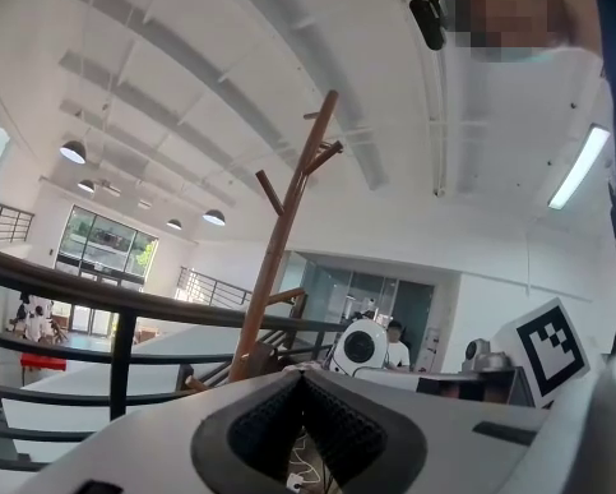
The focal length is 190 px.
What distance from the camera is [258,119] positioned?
304.6 cm

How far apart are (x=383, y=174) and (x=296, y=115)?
1751 millimetres

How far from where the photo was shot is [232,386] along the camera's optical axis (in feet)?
0.234

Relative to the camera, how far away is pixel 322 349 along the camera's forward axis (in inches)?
59.97

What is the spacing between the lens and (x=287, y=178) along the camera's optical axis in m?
4.274

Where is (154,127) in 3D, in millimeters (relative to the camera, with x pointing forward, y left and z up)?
(3035, 3031, 2555)

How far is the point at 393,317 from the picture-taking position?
4.170 m

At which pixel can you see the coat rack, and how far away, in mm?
(279, 245), 359 mm

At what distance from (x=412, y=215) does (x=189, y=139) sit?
441.9 centimetres

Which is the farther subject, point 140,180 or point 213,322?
point 140,180

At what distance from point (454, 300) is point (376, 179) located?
2.463 meters

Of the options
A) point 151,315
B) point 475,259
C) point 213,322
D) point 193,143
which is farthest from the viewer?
point 193,143

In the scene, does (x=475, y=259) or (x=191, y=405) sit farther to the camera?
(x=475, y=259)

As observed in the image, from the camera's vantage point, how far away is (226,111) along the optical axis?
9.324 feet

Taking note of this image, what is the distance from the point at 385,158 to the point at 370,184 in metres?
0.591

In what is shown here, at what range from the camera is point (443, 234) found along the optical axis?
2677 millimetres

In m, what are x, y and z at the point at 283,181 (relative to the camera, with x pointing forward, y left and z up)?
(4.406, 0.552, 1.516)

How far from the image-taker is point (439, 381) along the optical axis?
10.7cm
